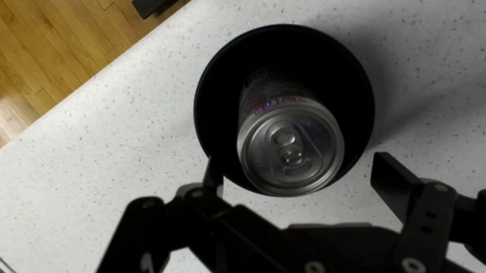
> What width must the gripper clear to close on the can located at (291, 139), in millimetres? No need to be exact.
53
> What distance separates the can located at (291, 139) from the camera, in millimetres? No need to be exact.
139
